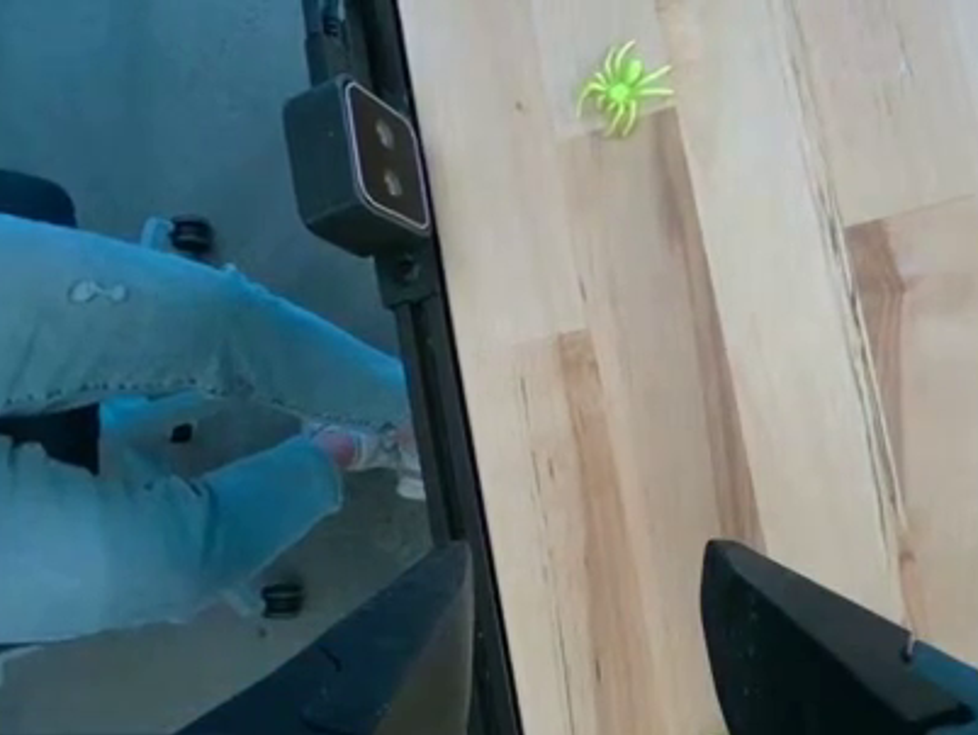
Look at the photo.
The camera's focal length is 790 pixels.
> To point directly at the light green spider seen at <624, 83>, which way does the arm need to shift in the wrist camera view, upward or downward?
up
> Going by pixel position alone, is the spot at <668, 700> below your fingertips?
yes
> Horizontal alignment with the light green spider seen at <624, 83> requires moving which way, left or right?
right
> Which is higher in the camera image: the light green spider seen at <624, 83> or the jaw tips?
the light green spider seen at <624, 83>
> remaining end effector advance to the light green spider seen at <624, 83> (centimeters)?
21.0 centimetres
